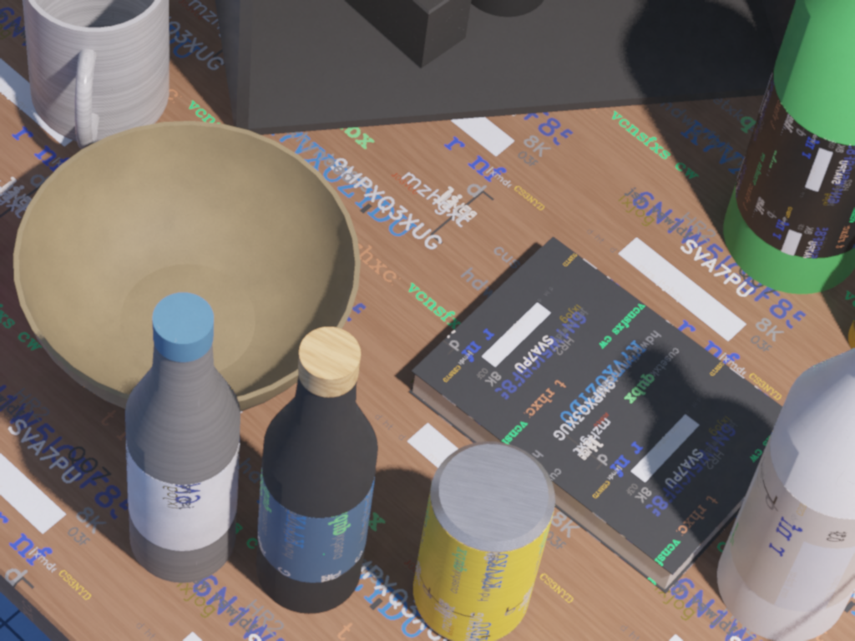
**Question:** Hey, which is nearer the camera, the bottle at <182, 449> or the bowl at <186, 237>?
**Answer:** the bottle

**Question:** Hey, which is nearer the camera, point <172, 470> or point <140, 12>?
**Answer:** point <172, 470>

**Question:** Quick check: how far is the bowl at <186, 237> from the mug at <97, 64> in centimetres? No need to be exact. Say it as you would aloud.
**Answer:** twelve centimetres

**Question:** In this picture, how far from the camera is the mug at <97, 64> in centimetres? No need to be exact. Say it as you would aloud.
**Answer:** one hundred forty-six centimetres

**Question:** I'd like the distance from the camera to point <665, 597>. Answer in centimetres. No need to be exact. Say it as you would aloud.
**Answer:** one hundred thirty-nine centimetres

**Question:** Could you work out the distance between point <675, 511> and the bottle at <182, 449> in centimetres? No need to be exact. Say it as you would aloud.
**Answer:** thirty-one centimetres

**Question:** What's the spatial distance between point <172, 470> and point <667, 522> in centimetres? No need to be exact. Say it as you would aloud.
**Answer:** thirty centimetres

